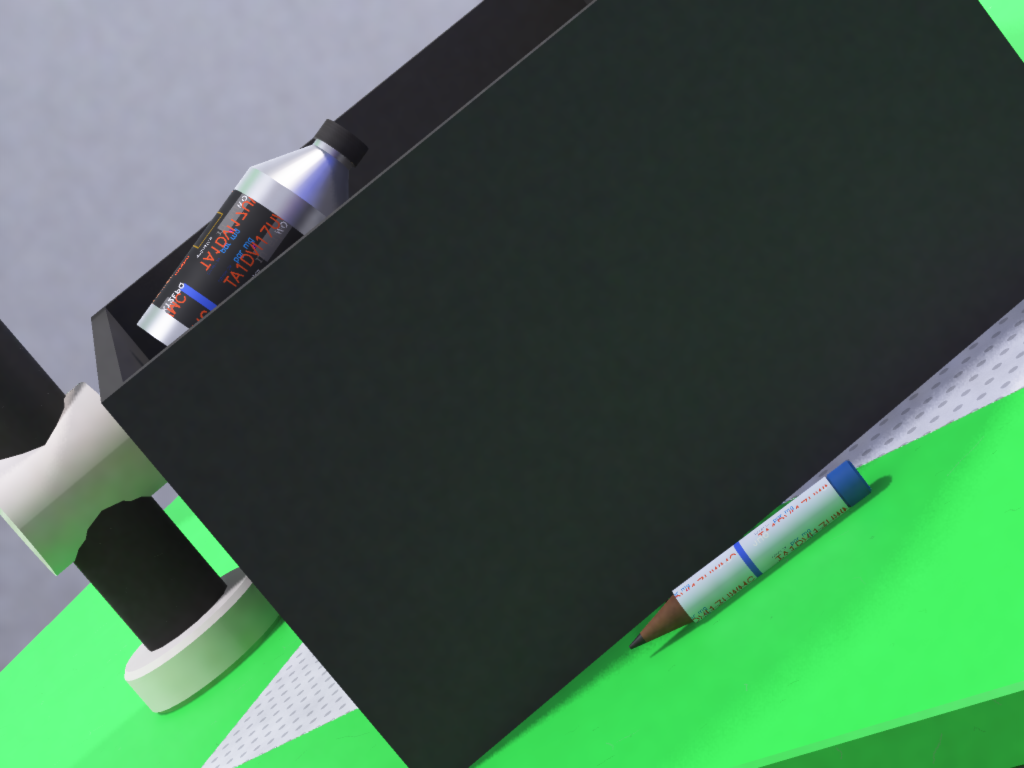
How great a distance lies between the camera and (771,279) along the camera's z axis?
1.022m

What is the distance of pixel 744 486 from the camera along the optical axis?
3.371 ft

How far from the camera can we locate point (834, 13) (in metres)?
1.017

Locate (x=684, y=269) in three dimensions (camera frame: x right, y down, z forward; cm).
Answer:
(7.4, -4.9, 101.4)

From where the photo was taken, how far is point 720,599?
968mm

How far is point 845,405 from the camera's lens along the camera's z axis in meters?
1.033

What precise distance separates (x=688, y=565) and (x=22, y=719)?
37.29 inches

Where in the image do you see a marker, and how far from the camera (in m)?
(758, 551), 0.964 m

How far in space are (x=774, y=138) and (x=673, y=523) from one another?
17.1 centimetres

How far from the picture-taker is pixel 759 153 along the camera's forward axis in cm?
101.6

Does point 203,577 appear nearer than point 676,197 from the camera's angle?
No

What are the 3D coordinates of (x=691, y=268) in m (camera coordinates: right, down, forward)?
(0.077, -0.049, 1.015)

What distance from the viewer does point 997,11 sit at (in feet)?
5.265

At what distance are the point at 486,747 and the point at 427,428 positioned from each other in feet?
0.460

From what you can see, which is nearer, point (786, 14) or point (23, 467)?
point (786, 14)

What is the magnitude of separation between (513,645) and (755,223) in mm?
209

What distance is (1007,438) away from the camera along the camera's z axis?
0.914m

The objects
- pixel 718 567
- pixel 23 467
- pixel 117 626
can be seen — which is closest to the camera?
pixel 718 567
